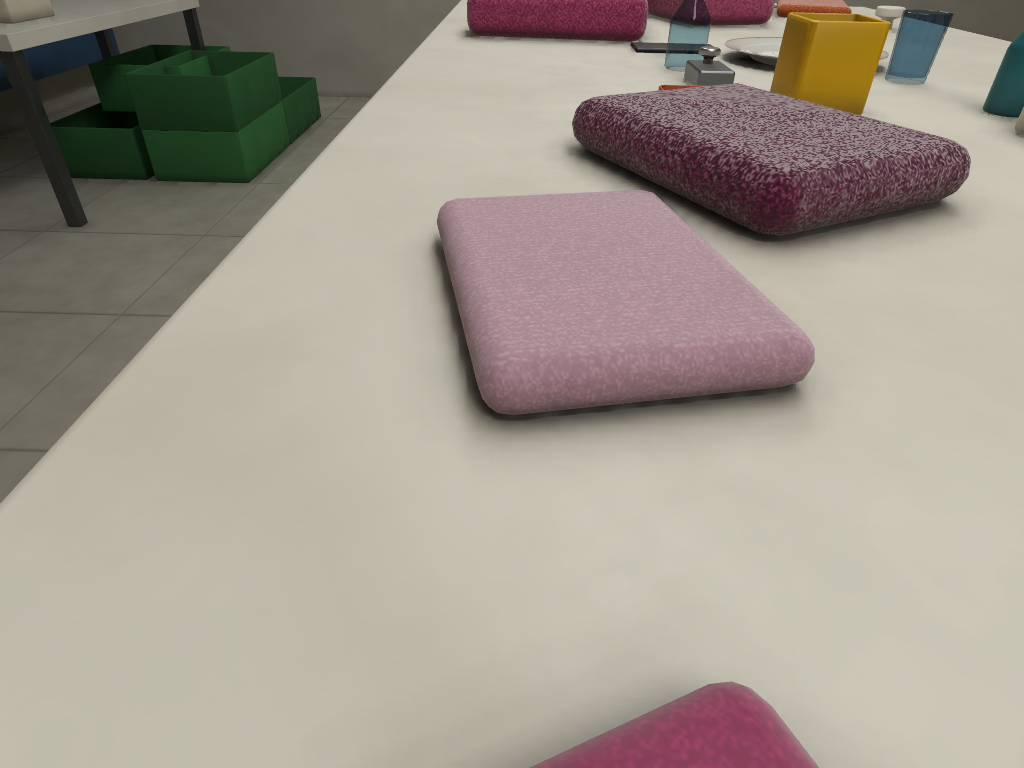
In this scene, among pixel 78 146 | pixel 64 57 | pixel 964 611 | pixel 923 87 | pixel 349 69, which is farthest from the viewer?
pixel 349 69

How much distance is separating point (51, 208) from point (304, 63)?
222.1 cm

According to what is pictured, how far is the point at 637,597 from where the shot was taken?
20.9 cm

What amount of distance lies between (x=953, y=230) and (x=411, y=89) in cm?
65.4

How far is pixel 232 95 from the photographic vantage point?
267.4 cm

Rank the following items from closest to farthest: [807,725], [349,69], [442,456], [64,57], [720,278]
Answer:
[807,725]
[442,456]
[720,278]
[64,57]
[349,69]

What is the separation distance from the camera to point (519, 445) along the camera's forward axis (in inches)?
10.60

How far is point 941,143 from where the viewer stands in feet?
1.61

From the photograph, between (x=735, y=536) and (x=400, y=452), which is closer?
(x=735, y=536)

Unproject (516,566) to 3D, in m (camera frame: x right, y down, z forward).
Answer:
(0.002, 0.062, 0.218)

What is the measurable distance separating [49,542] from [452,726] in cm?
15.8

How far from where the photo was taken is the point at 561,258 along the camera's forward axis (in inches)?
13.83

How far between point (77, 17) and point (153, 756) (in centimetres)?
309.5

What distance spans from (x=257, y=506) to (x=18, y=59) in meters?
2.65

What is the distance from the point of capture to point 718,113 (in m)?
0.55

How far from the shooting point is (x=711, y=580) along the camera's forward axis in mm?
215

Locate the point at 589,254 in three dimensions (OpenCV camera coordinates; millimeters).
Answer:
(43, -72, 356)

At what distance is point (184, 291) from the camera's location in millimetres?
2021

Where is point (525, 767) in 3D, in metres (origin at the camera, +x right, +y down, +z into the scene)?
(0.004, 0.100, 0.166)

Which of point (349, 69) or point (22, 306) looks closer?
point (22, 306)

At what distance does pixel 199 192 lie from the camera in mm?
2757

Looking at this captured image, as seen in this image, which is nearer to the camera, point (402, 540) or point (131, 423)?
point (402, 540)

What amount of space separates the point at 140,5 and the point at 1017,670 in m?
3.58
